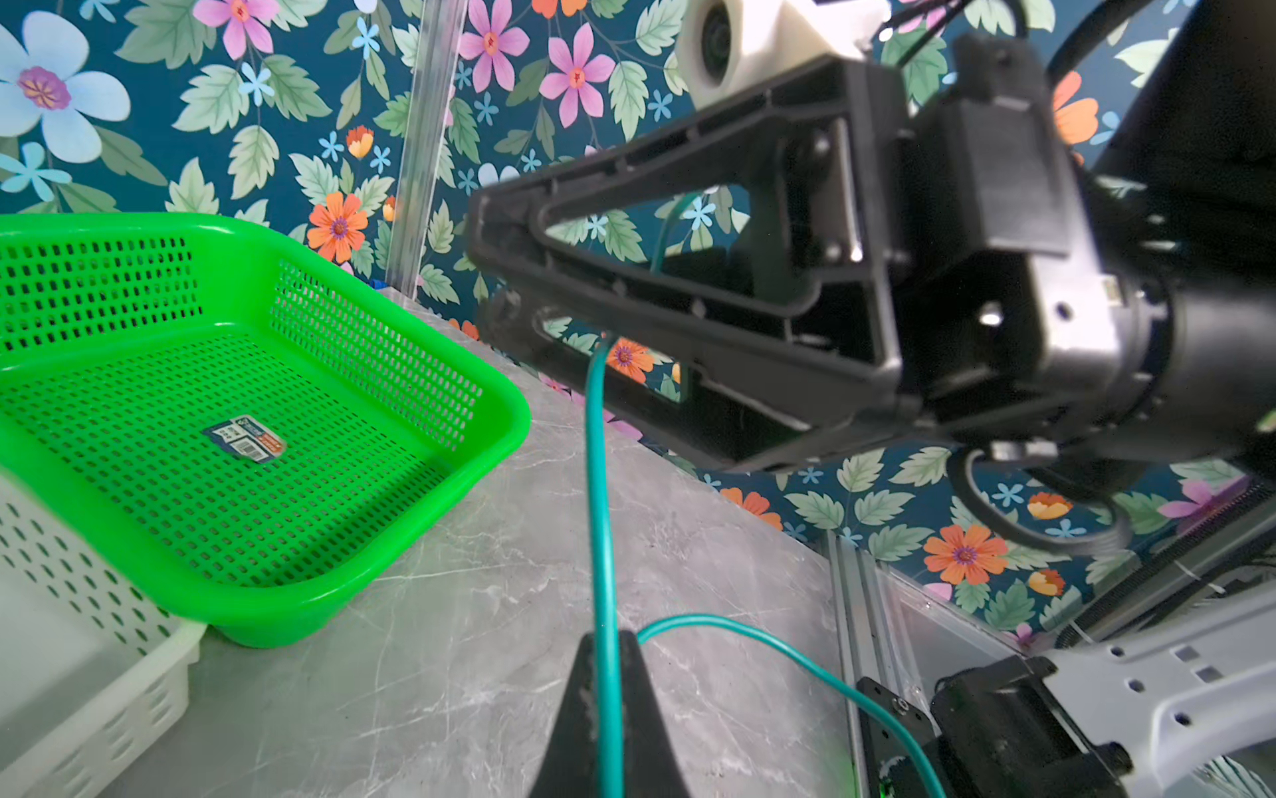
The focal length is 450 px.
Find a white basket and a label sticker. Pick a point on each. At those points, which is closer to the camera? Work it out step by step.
White basket: pixel (95, 652), depth ~ 23.5 cm
Label sticker: pixel (241, 436), depth ~ 37.0 cm
Depths: 23.5 < 37.0
Closer: white basket
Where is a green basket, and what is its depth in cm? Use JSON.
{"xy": [175, 322], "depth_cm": 41.8}
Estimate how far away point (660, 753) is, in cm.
6.1
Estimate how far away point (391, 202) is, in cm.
62.8
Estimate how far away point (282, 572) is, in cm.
30.6
